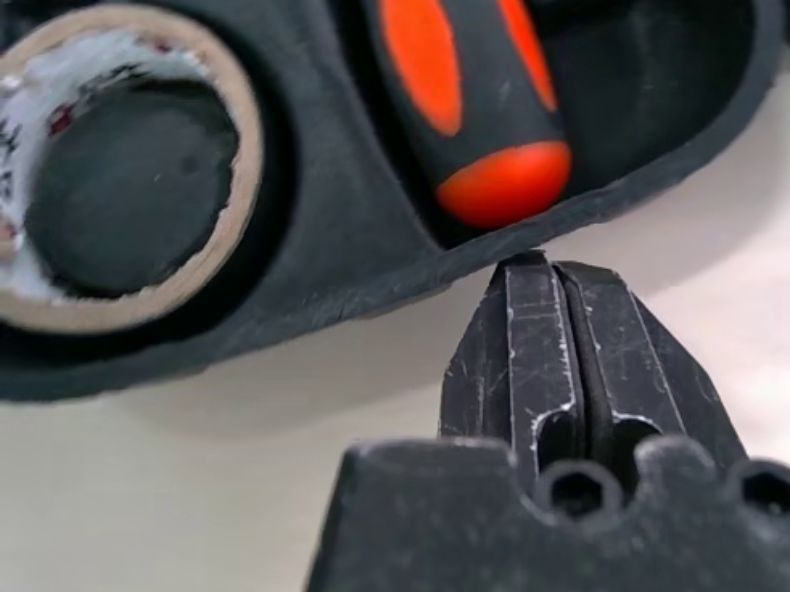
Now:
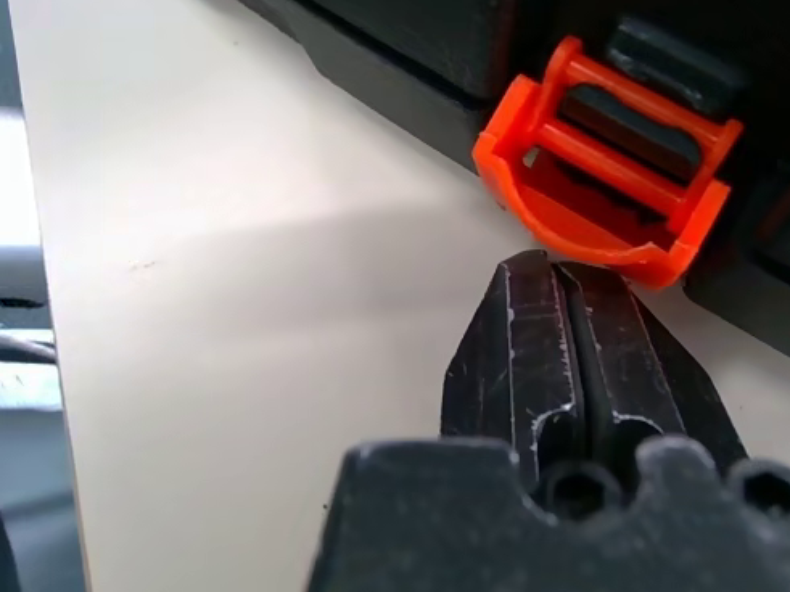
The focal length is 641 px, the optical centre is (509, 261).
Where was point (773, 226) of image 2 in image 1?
moved
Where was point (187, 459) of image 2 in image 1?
out of view
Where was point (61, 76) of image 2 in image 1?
out of view
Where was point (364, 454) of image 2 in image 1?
on the gripper
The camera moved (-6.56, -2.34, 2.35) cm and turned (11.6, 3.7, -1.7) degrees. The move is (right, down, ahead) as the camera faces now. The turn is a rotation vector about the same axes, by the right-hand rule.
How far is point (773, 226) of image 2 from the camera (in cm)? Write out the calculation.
Same point in image 1: it moved, so can't triangulate
Depth by eye: about 7.0 cm
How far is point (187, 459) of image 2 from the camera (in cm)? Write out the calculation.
Same point in image 1: out of view, so can't triangulate
Depth by eye: about 9.7 cm
